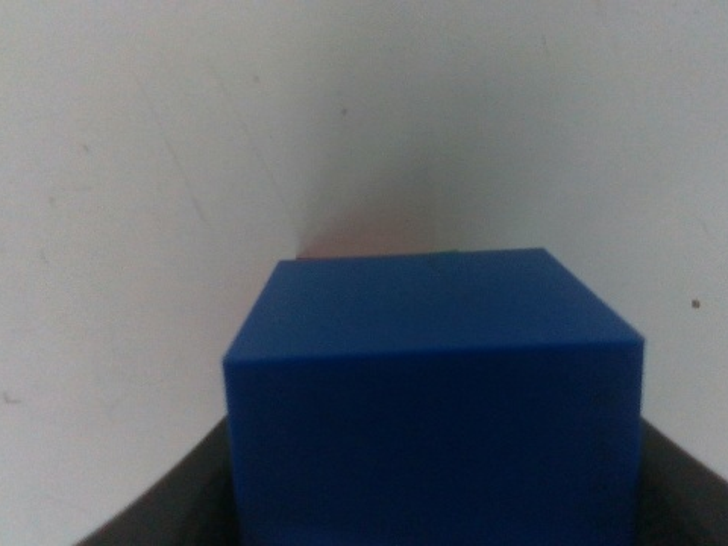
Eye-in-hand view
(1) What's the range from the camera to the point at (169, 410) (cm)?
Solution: 24 cm
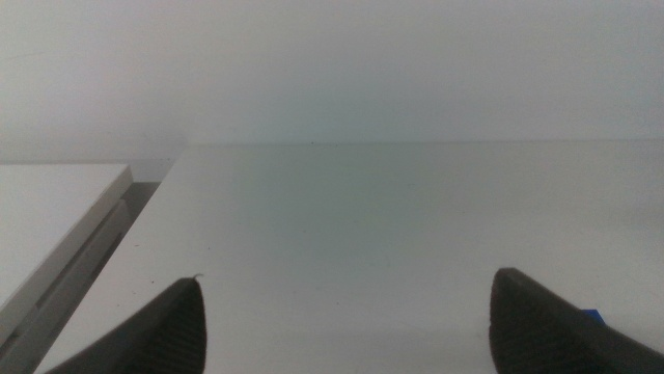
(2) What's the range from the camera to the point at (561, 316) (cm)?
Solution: 9 cm
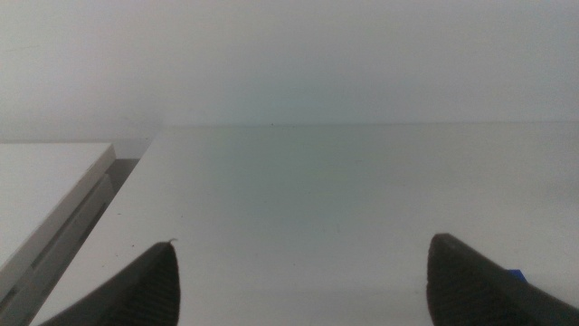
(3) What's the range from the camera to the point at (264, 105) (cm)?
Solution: 62 cm
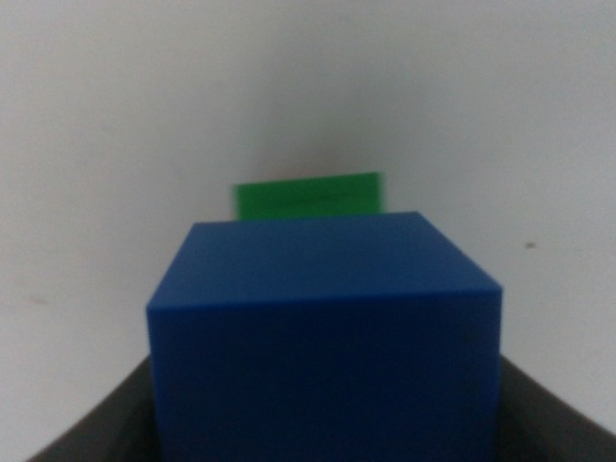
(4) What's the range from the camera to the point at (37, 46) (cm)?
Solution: 26 cm
